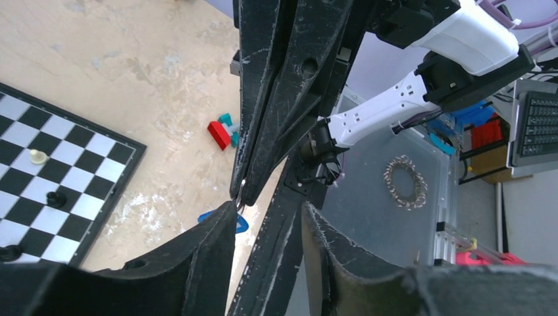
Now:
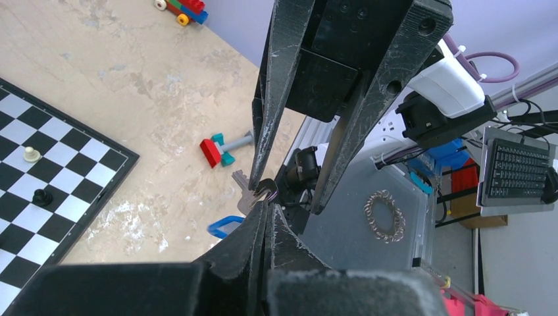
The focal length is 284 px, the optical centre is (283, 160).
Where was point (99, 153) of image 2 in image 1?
[105, 148]
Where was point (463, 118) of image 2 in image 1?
[493, 74]
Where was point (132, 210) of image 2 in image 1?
[147, 202]
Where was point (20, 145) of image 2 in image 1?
[25, 147]
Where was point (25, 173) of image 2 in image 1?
[35, 176]
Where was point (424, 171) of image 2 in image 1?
[445, 131]
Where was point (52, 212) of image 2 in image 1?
[68, 213]
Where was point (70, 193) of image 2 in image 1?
[82, 192]
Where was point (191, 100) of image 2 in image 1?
[192, 81]
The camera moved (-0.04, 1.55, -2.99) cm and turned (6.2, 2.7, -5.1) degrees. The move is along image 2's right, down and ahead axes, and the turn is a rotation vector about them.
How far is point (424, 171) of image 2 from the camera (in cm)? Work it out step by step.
In image 1: (445, 131)
Lens distortion: small
Corrected for the turn = (445, 131) rotated by (-6.2, -2.7, 5.1) degrees = (428, 176)
Parallax in y = 176 - 171 = 5 px, too small to triangulate
Depth by eye ≈ 108.5 cm
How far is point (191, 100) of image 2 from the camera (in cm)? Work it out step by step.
In image 1: (192, 81)
Lens distortion: small
Corrected for the turn = (192, 81) rotated by (-6.2, -2.7, 5.1) degrees = (186, 104)
Parallax in x = 186 - 191 = -5 px, too small to triangulate
Depth by eye ≈ 68.9 cm
